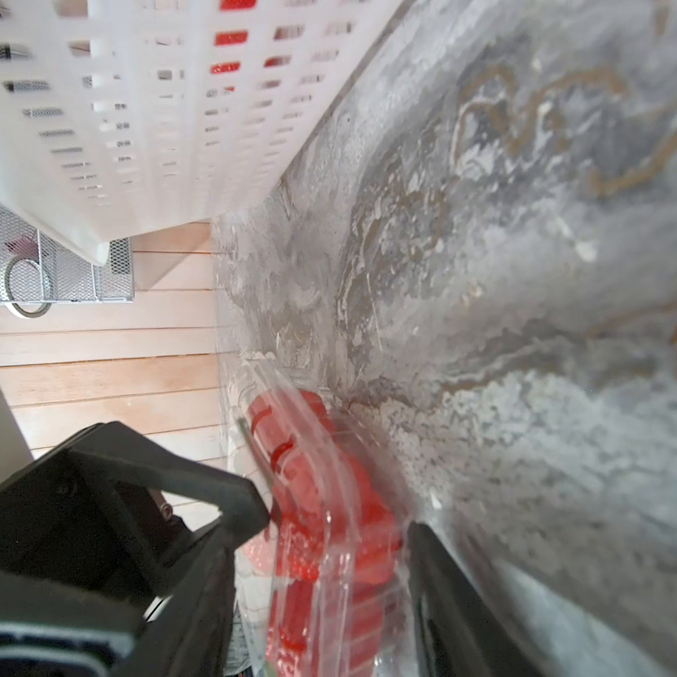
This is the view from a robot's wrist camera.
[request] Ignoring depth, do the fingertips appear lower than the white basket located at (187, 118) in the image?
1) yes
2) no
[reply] 1
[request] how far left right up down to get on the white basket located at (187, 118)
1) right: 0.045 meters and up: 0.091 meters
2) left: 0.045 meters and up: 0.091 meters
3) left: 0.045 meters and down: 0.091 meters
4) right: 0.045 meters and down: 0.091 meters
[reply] 2
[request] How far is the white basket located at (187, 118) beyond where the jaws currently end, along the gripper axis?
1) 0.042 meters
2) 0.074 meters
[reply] 2
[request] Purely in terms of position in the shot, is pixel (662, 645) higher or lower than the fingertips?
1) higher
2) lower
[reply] 2
